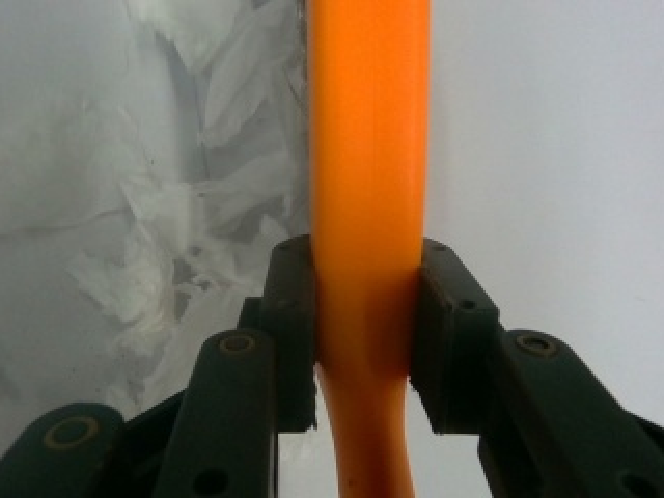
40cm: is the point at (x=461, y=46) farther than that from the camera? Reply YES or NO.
NO

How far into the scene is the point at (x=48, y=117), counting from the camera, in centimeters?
13.8

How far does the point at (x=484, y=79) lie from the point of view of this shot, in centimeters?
18.4

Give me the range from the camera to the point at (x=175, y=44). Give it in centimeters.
14.8

